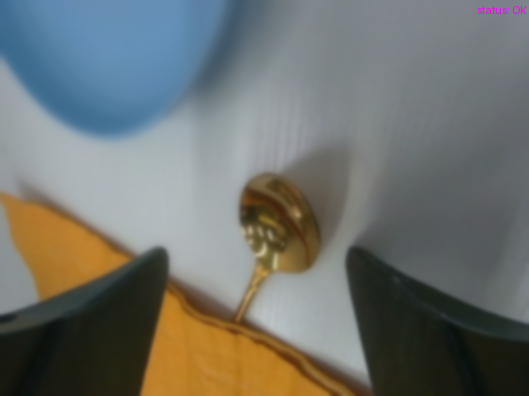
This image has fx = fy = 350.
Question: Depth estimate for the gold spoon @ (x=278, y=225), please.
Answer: 13.9cm

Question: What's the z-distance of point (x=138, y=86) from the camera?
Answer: 18.0cm

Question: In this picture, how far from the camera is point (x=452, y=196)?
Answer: 12.0cm

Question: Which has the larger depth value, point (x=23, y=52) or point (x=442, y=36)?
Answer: Point (x=23, y=52)

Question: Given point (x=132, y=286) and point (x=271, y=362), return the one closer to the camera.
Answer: Point (x=132, y=286)

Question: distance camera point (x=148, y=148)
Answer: 20.0cm

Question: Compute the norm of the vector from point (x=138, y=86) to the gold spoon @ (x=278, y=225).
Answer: 10.7cm

